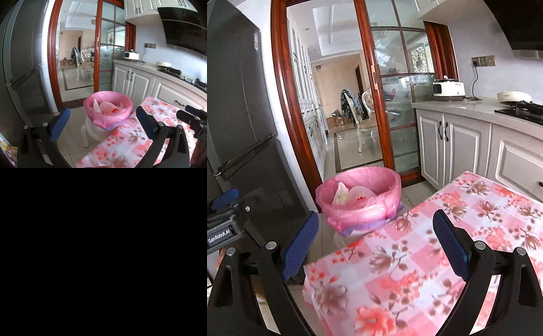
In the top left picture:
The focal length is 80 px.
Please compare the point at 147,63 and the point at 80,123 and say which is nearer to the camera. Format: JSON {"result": "point at 80,123"}
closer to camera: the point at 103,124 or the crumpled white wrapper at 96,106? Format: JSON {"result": "point at 103,124"}
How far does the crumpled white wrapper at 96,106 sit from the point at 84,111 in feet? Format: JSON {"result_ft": 3.1}
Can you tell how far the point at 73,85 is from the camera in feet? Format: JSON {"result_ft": 7.2}
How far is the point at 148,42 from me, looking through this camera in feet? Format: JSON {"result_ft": 3.8}
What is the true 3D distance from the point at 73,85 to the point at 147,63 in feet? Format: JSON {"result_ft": 6.4}
